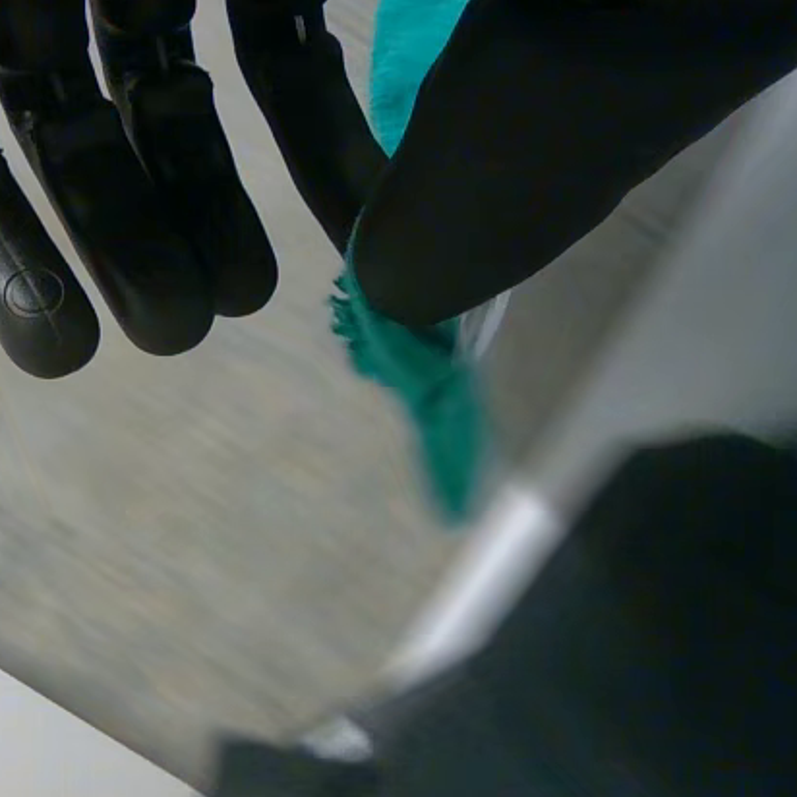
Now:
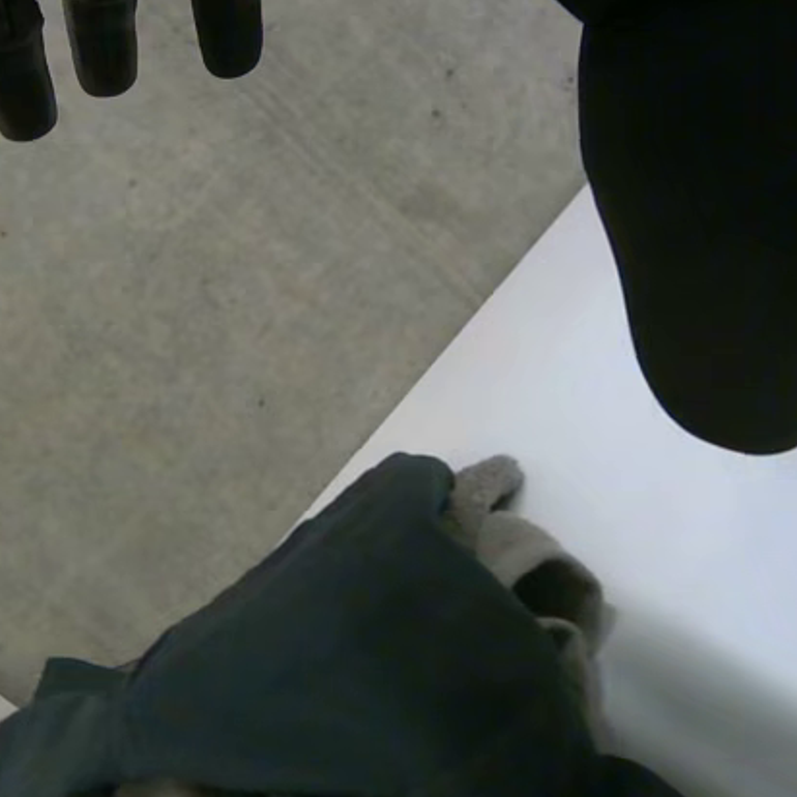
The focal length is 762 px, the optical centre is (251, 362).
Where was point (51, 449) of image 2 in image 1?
[185, 479]
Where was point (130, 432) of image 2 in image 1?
[272, 447]
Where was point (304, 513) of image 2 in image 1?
[490, 517]
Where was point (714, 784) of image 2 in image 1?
out of view
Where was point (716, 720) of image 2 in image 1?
out of view
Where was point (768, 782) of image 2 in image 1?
out of view
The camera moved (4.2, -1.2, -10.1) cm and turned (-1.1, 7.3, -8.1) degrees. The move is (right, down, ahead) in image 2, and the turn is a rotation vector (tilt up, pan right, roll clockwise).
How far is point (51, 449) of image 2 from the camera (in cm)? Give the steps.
Match in image 1: (185, 479)
Lens distortion: small
Corrected for the turn = (185, 479) rotated by (1.1, -7.3, 8.1) degrees = (71, 449)
Parallax in x = 71 - 51 = 20 px
Pixels from centre = 71 - 251 = -180 px
Depth = (focal length · move right - pixels from centre · move ahead) / parallax = (762 · 4.2 - (-180) · (-10.1)) / 20 = (3200.4 - 1818) / 20 = 1382.4 / 20 = 69.1 cm
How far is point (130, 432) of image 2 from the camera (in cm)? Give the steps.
Match in image 1: (272, 447)
Lens distortion: small
Corrected for the turn = (272, 447) rotated by (1.1, -7.3, 8.1) degrees = (164, 428)
Parallax in x = 164 - 130 = 34 px
Pixels from centre = 164 - 251 = -87 px
Depth = (focal length · move right - pixels from centre · move ahead) / parallax = (762 · 4.2 - (-87) · (-10.1)) / 34 = (3200.4 - 878.7) / 34 = 2321.7 / 34 = 68.3 cm
